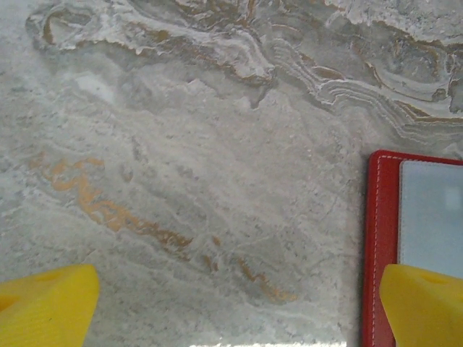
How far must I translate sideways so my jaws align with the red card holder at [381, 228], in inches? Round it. right by 3 in
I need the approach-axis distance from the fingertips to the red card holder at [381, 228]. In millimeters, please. 40 mm
